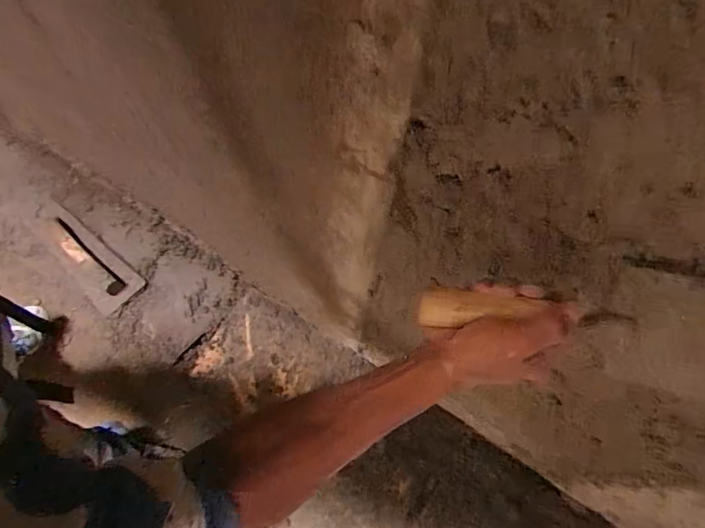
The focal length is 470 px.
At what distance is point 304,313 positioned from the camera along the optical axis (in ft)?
4.280

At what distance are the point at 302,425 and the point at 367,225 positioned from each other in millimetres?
317

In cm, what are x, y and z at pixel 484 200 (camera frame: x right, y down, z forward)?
(12.9, -6.2, 46.2)

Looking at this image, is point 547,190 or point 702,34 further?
point 547,190

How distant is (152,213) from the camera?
4.530 ft

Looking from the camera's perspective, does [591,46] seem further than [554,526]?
No

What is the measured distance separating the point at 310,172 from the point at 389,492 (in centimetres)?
93.3

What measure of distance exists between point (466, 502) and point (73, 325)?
45.06 inches

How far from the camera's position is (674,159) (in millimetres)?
319

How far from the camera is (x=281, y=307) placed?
1.317 meters

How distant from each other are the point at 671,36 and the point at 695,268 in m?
0.185

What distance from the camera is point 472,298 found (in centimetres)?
39.0

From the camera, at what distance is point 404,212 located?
22.26 inches

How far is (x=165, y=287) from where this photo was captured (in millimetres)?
1344

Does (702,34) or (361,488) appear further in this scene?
(361,488)

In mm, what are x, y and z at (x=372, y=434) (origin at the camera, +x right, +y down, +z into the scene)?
(16, 141, 391)

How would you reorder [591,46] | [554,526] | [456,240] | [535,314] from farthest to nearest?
[554,526]
[456,240]
[535,314]
[591,46]

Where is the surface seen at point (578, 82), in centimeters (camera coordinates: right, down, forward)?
(14.9, -12.0, 31.4)

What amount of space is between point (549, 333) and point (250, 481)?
25.8cm

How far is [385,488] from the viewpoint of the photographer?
47.83 inches

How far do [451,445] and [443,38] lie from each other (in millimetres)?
1109

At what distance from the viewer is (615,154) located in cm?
33.8

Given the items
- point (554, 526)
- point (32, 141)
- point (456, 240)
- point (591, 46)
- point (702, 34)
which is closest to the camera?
point (702, 34)
